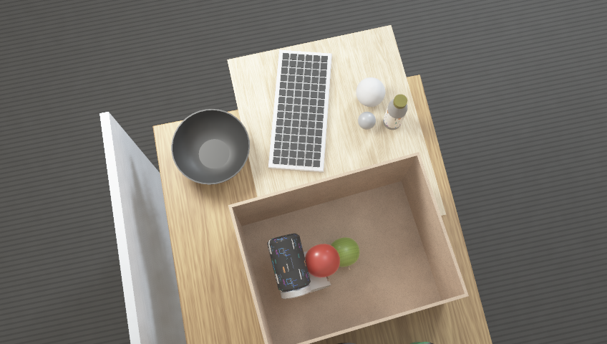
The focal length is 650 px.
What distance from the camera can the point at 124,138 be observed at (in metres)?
1.575

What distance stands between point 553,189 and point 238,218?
145.3cm

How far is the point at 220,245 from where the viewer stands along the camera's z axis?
1.503 meters

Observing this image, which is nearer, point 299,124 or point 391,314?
point 391,314

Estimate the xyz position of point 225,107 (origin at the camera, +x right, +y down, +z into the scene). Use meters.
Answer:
(-0.295, -0.246, 2.484)

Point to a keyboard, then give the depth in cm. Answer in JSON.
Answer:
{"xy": [300, 111], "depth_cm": 156.9}

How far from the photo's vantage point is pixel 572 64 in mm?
2532

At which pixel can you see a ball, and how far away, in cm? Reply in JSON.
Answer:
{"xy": [366, 120], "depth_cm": 153.4}

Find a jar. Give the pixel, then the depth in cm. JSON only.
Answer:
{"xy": [289, 266], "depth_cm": 133.5}

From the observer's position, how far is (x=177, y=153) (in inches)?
59.54

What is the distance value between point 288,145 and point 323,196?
170 mm

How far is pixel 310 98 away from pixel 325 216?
0.944ft

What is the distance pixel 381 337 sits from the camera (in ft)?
4.763

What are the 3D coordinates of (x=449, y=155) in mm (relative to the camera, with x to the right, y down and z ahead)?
(543, -63, 2438)

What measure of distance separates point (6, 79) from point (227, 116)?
1.395 m

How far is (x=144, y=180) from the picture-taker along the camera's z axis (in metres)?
1.733

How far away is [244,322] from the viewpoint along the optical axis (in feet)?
4.788

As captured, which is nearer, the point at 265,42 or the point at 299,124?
the point at 299,124

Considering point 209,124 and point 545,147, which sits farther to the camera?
point 545,147

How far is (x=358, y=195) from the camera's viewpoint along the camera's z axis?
1529mm

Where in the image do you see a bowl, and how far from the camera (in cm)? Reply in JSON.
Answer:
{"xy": [210, 146], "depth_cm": 155.8}
